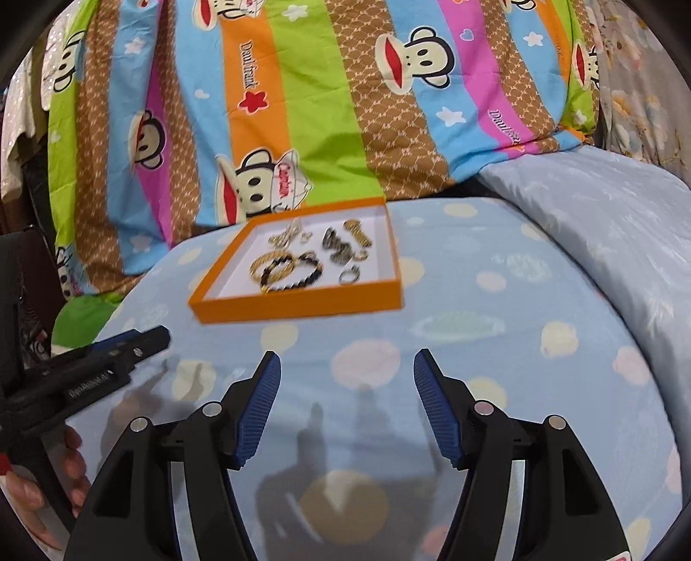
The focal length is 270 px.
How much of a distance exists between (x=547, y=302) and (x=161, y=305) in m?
0.452

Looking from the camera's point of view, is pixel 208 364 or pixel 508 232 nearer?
pixel 208 364

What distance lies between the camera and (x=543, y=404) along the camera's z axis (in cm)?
12.7

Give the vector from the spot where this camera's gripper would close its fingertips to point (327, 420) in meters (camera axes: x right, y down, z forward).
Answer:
(-0.014, 0.047, 0.029)

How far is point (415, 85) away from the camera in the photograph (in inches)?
18.02

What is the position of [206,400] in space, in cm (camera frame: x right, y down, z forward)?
(-11.3, 8.8, 18.2)

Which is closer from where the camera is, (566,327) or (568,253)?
(566,327)

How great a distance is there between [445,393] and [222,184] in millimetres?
590

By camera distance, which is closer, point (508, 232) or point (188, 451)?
point (188, 451)

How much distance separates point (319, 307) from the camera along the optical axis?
0.746 feet

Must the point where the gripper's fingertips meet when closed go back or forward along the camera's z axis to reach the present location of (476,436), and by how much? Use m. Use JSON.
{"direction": "back", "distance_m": 0.065}

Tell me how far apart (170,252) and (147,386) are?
358 mm

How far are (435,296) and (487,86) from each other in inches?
23.76

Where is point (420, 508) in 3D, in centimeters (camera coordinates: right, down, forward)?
(3.9, 11.4, 10.2)

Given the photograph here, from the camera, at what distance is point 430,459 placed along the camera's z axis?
0.124 metres

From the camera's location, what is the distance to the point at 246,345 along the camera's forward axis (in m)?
0.224

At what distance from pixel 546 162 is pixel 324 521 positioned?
623 millimetres

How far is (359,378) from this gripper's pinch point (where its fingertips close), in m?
0.056

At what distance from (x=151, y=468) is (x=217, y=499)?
0.084ft

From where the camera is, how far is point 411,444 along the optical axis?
135 millimetres

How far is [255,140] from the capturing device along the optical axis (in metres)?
0.485

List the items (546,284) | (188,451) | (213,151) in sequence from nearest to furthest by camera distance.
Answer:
(188,451)
(546,284)
(213,151)

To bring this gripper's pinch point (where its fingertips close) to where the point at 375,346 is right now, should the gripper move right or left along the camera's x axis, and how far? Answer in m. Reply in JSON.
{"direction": "right", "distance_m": 0.020}

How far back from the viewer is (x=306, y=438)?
150mm

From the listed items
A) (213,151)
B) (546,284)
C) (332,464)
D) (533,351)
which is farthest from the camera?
(213,151)

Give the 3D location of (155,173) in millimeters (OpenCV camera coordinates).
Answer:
(-522, -320, 542)

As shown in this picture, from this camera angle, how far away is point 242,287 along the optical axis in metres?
0.298
